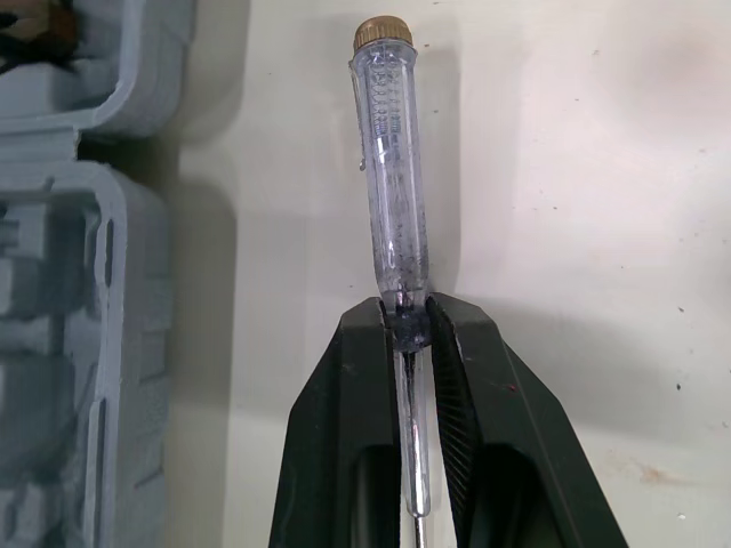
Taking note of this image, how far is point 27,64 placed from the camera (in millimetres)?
110

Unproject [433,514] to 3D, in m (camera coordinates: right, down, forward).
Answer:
(0.015, 0.057, 0.105)

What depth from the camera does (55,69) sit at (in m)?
0.110

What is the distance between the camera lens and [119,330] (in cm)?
9.9

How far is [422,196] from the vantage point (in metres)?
0.098

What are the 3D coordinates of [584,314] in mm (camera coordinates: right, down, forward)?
(46, 8, 96)

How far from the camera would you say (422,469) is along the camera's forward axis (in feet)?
0.333

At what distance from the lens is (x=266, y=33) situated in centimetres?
11.0

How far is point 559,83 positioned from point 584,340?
5.6cm

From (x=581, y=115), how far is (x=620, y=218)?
2.4 cm

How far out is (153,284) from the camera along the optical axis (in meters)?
0.106

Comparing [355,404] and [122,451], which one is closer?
[355,404]

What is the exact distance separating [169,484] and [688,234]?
14.2cm

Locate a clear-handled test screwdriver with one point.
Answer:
[388, 170]

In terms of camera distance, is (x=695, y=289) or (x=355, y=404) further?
(x=695, y=289)

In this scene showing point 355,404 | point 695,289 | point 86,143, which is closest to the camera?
point 355,404

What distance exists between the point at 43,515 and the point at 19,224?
0.077 m

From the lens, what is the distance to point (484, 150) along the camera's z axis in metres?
0.101
